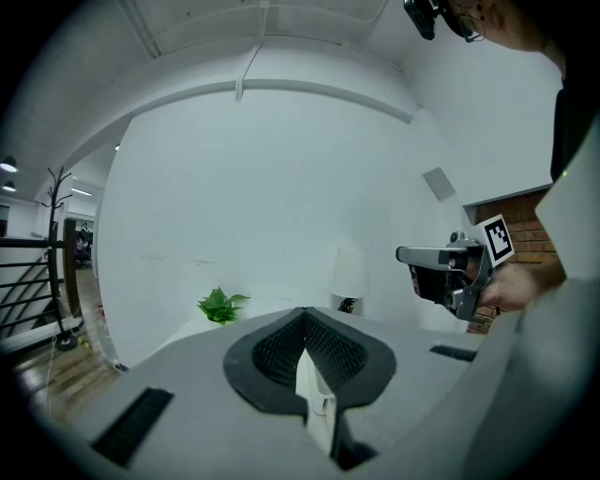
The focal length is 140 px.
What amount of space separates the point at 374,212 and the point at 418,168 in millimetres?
550

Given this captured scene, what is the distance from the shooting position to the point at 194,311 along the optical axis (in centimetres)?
54.2

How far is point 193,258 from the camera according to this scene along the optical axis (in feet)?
1.830

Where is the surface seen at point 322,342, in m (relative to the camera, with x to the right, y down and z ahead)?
(0.014, 0.067, 0.079)

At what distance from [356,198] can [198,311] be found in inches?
37.47

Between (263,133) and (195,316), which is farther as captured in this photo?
(263,133)

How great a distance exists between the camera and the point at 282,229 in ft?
2.014

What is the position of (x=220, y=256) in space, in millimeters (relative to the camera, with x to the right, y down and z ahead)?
(-355, 81, 575)

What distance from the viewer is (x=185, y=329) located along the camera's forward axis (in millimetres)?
445

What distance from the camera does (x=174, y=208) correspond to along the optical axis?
556mm

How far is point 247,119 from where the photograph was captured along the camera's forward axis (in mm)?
621

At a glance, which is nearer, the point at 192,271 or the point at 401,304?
the point at 192,271

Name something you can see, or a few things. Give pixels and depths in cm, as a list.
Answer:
- plant [220,305]: 44.9 cm

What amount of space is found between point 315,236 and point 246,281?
367 millimetres

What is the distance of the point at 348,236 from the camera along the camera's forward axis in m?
0.647

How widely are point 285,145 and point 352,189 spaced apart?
40.2 cm

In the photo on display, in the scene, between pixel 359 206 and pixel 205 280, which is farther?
pixel 359 206

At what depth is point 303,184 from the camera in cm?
63.5
